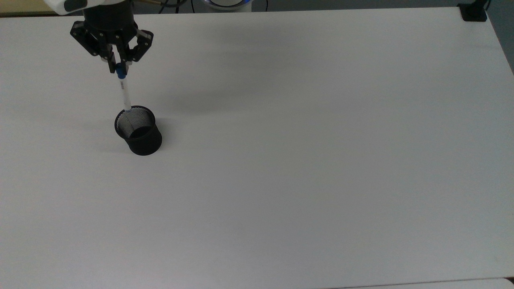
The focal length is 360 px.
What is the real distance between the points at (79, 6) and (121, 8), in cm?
6.2
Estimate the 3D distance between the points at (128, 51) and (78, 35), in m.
0.082
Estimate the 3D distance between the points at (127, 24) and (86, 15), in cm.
5.9
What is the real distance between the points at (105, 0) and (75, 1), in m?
0.040
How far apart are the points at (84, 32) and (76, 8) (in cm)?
12.3
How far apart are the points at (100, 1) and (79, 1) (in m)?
0.027
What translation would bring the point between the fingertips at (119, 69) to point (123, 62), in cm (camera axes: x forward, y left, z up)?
-3.1, -1.9, 0.5
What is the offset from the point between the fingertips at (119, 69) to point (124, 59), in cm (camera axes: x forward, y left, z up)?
-4.0, -2.4, 0.9
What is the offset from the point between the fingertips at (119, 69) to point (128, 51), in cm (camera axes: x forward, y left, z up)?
-3.9, -3.0, 2.4
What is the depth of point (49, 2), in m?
0.462
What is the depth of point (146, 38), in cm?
60.6
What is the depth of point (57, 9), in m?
0.465
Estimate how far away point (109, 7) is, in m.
0.521
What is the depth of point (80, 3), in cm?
48.2
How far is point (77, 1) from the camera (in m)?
0.477
